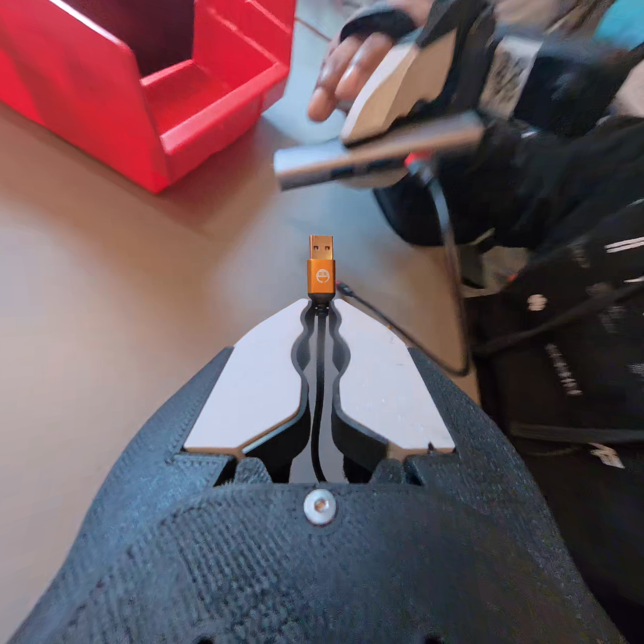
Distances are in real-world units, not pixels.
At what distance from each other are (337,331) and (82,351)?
0.536 ft

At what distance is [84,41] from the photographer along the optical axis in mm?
136

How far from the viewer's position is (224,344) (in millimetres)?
201

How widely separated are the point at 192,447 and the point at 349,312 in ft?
0.244

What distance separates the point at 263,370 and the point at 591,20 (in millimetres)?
1038

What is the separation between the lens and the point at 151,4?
0.737ft

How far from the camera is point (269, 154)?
29.9 cm

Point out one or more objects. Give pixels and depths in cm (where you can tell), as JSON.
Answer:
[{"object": "black braided cable", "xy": [319, 390]}, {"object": "grey slim USB hub", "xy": [376, 153], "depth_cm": 14.3}]

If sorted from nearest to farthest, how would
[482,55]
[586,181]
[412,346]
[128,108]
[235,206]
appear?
[128,108] < [482,55] < [235,206] < [412,346] < [586,181]

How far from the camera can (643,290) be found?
22.8cm

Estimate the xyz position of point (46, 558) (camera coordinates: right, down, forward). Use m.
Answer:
(-0.130, 0.111, 0.127)

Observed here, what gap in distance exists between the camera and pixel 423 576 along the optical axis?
0.042m

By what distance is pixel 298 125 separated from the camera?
341 mm

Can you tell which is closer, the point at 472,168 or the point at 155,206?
the point at 155,206

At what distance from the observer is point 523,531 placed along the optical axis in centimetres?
5.0

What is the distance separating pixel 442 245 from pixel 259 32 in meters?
0.310

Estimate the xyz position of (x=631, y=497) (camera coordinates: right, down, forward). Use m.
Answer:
(0.227, 0.129, 0.199)

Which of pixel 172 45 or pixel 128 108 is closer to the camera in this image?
pixel 128 108
